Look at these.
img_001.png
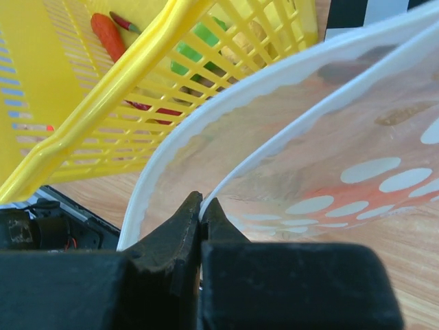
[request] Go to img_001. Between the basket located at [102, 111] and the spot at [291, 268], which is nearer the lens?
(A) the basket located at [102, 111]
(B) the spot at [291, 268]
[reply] (B) the spot at [291, 268]
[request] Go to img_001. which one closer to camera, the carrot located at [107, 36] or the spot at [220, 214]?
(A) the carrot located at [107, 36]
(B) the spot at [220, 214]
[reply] (B) the spot at [220, 214]
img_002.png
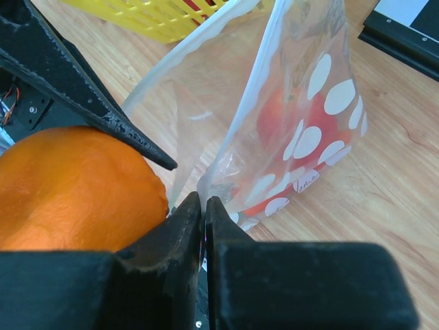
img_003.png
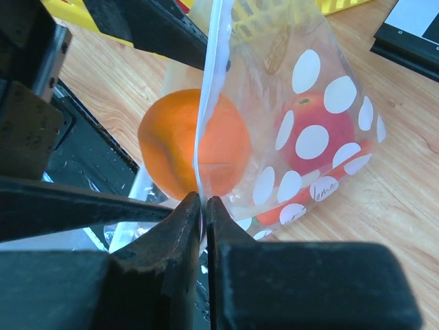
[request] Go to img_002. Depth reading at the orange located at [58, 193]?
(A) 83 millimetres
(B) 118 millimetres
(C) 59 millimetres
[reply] (A) 83 millimetres
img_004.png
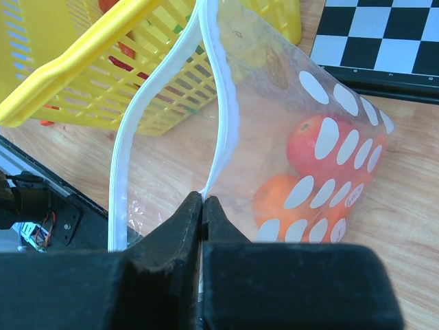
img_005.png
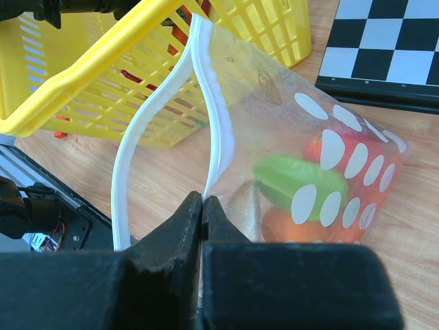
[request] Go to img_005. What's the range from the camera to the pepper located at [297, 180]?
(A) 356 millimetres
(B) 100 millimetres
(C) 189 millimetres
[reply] (C) 189 millimetres
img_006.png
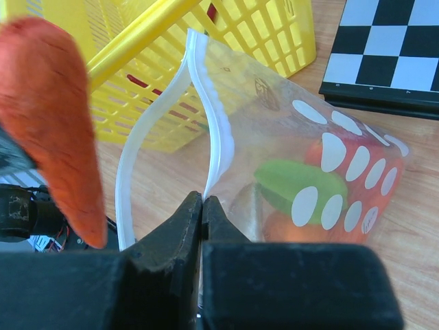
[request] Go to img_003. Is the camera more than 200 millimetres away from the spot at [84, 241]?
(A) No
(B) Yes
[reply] (B) Yes
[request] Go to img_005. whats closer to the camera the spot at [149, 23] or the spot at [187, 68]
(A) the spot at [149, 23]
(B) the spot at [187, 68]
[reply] (B) the spot at [187, 68]
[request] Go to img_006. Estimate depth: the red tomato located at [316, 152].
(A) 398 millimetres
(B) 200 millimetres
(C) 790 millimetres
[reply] (B) 200 millimetres
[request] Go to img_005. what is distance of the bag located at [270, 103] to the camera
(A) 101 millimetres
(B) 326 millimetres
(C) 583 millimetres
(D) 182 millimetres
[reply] (D) 182 millimetres
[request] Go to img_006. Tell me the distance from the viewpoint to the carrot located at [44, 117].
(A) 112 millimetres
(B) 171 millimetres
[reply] (A) 112 millimetres
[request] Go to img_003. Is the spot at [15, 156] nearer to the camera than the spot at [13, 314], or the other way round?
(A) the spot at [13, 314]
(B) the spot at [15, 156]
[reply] (A) the spot at [13, 314]
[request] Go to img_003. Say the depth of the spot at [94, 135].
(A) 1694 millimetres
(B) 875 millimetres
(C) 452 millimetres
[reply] (C) 452 millimetres
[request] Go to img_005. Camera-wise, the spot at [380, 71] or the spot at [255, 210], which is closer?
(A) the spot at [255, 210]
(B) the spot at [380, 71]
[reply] (A) the spot at [255, 210]
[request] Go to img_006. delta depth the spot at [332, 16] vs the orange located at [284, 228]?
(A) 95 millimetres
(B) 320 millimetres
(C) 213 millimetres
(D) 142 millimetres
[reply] (C) 213 millimetres
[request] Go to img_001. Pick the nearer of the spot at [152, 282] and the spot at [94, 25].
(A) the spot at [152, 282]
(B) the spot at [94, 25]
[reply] (A) the spot at [152, 282]
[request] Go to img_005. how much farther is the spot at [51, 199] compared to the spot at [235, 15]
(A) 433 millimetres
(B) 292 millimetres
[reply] (B) 292 millimetres
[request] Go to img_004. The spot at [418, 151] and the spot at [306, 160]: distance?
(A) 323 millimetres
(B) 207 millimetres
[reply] (B) 207 millimetres
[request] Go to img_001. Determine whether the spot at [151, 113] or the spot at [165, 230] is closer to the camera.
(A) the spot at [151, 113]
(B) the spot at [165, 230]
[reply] (B) the spot at [165, 230]
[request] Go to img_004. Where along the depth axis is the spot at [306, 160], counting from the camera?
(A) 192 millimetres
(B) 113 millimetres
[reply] (A) 192 millimetres
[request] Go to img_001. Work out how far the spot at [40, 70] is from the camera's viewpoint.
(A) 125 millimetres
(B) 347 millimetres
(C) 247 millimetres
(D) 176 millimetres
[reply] (B) 347 millimetres
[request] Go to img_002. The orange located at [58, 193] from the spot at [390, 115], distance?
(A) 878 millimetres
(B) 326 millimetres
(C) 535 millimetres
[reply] (B) 326 millimetres
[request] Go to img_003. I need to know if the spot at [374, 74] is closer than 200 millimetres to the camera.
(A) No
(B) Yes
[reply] (A) No
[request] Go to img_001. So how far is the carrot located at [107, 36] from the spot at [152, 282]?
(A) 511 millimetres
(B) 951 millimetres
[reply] (A) 511 millimetres
